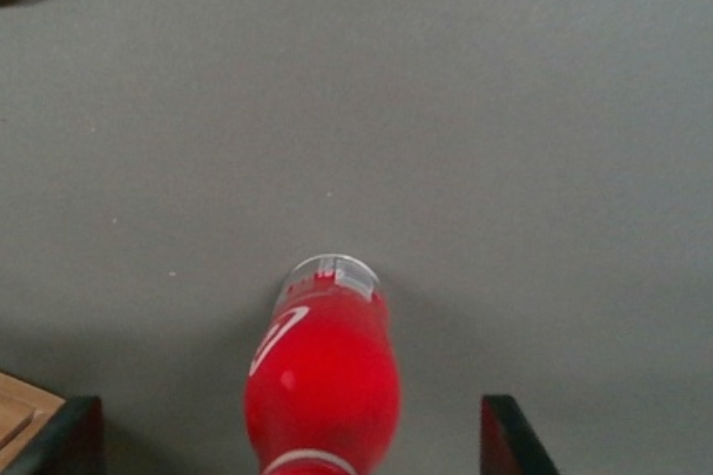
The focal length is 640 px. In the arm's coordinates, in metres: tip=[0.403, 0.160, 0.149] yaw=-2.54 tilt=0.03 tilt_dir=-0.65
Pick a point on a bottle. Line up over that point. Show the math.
Bottle: pixel (321, 384)
Spot straight below the gripper: (295, 349)
Offset right in the image ≈ 0.009 m
Offset up in the image ≈ -0.007 m
Image right, in the arm's axes = (cos(yaw), sin(yaw)) = (cos(-2.54), sin(-2.54)) = (-0.824, -0.566)
Image up, in the arm's axes = (-sin(yaw), cos(yaw)) = (0.566, -0.824)
Move = offset right × image right + offset up × image up = 0.009 × (-0.824, -0.566) + (-0.007) × (0.566, -0.824) = (-0.011, 0.001) m
New position = tip + move = (0.403, 0.160) + (-0.011, 0.001) = (0.392, 0.161) m
Distance to move = √((-0.011)² + 0.001²) = 0.011 m
Lined up to begin with (within 0.02 m)? 0.011 < 0.02, so yes
